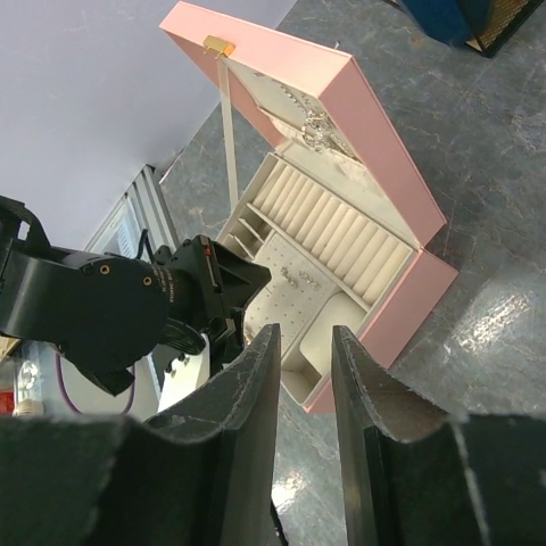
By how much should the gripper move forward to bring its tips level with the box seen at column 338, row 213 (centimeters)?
24.0
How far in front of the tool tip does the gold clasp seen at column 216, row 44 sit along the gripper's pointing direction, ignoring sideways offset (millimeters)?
220
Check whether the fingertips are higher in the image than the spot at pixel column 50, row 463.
yes
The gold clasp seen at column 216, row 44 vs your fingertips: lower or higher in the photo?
higher
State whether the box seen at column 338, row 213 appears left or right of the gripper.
right
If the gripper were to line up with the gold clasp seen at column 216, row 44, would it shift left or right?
left
